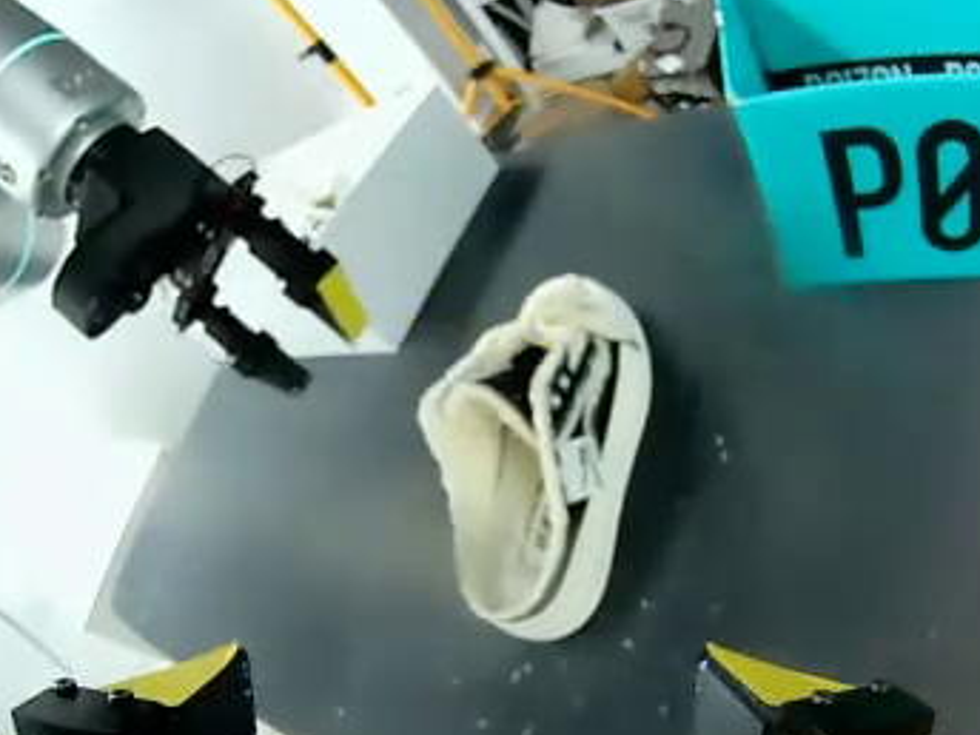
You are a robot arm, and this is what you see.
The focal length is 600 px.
Q: A horizontal line sweeps up the photo from the bottom edge. Which of the teal shoebox near <904, 41> or the shoe near <537, 420> does it touch first?
A: the shoe
Q: If the shoe near <537, 420> shifted slightly left in the frame, would the horizontal distance between the shoe near <537, 420> and the teal shoebox near <904, 41> shrink?
A: no
Q: If a cursor that belongs on the shoe near <537, 420> sat on the teal shoebox near <904, 41> instead, which way would it be off, right or left?
A: right
Q: Cutting away the image from the bottom up, is the teal shoebox near <904, 41> gone before the shoe near <537, 420>?
A: no
